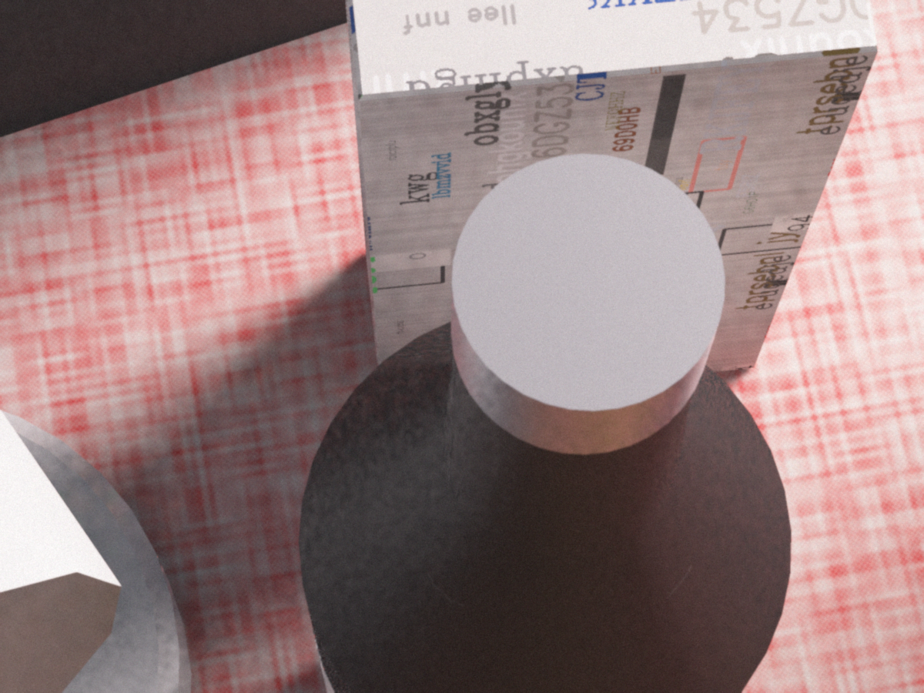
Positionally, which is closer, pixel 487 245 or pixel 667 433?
pixel 487 245

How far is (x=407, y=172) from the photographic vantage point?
17.55 inches

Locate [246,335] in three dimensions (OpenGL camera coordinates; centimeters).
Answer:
(-5.1, 0.3, -58.5)

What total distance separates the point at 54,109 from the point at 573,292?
0.350 metres

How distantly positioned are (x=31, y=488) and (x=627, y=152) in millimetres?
135

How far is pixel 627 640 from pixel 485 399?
76mm

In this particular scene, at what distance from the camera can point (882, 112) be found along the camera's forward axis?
605 mm

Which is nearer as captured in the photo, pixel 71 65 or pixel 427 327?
pixel 427 327

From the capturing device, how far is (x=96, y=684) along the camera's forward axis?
523mm

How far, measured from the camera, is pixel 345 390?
0.581 meters

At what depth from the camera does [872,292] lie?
590mm

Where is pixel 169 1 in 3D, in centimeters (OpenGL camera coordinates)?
(-6.8, 8.0, -56.8)

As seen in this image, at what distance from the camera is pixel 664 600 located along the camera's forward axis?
341mm

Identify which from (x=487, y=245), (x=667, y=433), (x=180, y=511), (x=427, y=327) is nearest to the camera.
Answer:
(x=487, y=245)

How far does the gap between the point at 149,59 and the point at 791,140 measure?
0.647 feet

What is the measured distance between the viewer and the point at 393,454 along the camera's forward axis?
13.64 inches

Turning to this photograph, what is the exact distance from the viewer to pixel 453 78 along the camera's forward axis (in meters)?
0.415
